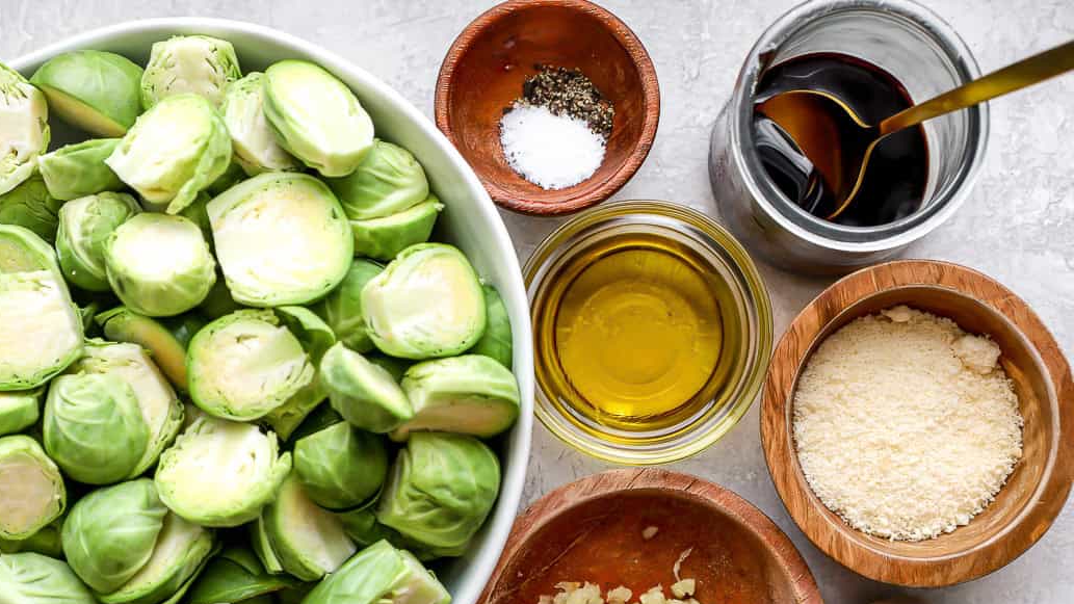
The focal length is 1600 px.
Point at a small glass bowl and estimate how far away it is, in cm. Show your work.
Pixel: (736, 308)
Endpoints: (658, 204), (661, 463)
Apparent size = √((661 − 658)² + (463 − 204)²) = 259 px
Real size ≈ 8.4 cm
Distance from the camera = focal length × real size / apparent size = 1600 × 8.4 / 259 = 51.9 cm
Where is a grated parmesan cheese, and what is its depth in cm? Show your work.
Pixel: (907, 423)
Endpoints: (837, 331), (974, 515)
Apparent size = √((974 − 837)² + (515 − 331)²) = 229 px
Real size ≈ 7.2 cm
Distance from the camera = focal length × real size / apparent size = 1600 × 7.2 / 229 = 50.3 cm
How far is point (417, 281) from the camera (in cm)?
44.2
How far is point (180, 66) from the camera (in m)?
0.452
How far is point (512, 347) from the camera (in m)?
0.456
